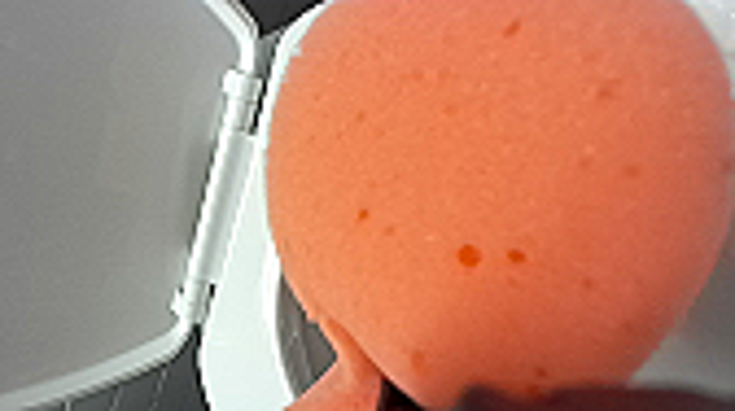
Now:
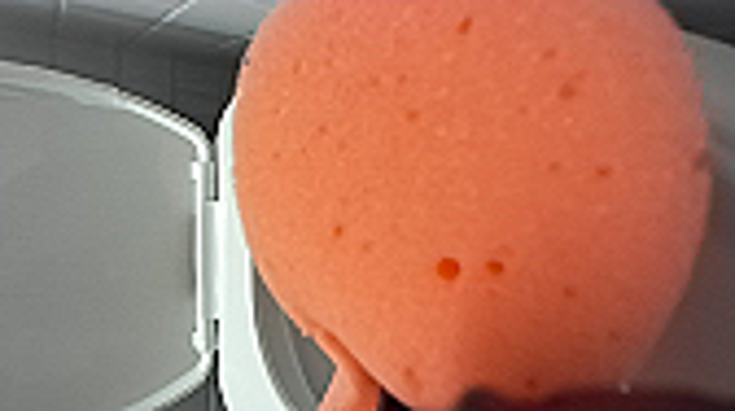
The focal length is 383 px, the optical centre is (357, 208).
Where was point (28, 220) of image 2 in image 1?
out of view
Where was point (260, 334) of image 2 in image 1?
[281, 324]
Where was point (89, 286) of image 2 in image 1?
[47, 208]
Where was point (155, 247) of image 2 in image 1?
[152, 173]
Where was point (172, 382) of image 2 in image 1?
[137, 347]
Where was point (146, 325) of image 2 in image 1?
[118, 273]
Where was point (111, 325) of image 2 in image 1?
[69, 266]
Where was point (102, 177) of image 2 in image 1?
[97, 54]
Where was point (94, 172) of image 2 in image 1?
[85, 43]
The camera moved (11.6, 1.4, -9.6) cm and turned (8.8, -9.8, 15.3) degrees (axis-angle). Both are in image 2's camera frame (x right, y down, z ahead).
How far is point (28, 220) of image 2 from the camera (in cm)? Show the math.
Match in image 1: out of view, so can't triangulate
Depth ≈ 36.6 cm
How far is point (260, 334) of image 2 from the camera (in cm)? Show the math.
Match in image 1: (281, 324)
Lens distortion: small
Without the rotation = (281, 324) rotated by (-8.8, 9.8, -15.3) degrees = (387, 398)
Parallax in x = 387 − 260 = 127 px
Pixels from centre = 387 − 357 = 30 px
Depth = (focal length × move right − pixels from centre × move ahead) / parallax = (383 × 11.6 − 30 × (-9.6)) / 127 = (4442.8 − (-288)) / 127 = 4730.8 / 127 = 37.3 cm
